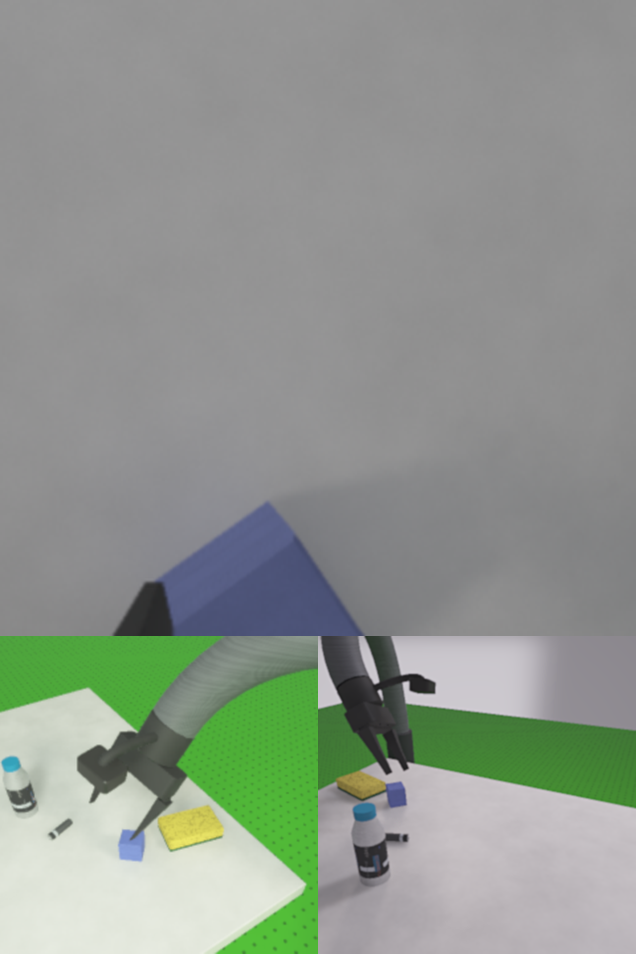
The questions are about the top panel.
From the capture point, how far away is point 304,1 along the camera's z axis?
0.228 meters

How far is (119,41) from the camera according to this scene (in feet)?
0.719

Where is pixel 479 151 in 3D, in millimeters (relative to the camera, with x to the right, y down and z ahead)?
(44, -45, 237)

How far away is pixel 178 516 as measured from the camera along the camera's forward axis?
218 mm

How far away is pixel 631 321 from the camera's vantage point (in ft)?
0.802

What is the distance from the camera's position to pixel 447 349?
0.766ft

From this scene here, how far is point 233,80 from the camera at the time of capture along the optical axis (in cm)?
22.4

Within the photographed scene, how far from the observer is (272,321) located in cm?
22.4

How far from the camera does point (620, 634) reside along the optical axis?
241 mm

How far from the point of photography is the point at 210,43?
223 mm
